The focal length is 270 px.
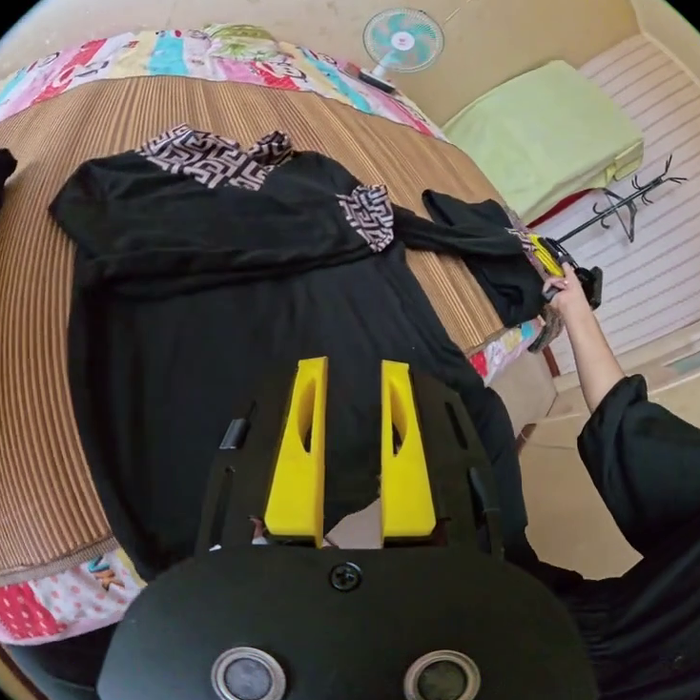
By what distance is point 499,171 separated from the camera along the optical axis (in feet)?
5.19

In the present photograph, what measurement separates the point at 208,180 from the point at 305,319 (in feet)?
0.80

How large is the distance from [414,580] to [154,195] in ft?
1.39

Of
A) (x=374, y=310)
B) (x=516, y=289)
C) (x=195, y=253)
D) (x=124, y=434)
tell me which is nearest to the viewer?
(x=124, y=434)

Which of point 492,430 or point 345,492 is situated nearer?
point 345,492

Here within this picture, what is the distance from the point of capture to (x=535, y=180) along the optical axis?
4.735 feet

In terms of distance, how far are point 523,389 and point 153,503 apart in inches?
95.51

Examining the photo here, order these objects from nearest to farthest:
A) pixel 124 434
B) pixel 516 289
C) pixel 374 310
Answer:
1. pixel 124 434
2. pixel 374 310
3. pixel 516 289

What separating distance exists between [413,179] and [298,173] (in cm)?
37.5

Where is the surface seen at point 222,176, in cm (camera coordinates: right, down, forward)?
(-18.0, -24.7, 31.5)

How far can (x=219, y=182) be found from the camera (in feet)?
1.02

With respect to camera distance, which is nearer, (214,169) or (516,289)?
(214,169)

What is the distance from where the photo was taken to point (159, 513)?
6.64 inches

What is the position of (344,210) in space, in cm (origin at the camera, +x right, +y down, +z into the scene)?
(-0.9, -22.5, 40.4)

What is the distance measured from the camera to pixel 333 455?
0.27 meters

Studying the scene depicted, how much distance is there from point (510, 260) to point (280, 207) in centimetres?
58.6

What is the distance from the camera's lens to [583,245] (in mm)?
1672

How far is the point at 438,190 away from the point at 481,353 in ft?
1.68

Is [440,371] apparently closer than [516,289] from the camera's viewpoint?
Yes

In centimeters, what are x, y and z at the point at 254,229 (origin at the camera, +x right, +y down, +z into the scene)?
(-12.0, -15.2, 31.0)

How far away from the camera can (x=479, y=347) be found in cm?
48.4

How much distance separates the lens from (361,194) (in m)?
0.42

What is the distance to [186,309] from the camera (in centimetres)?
24.7
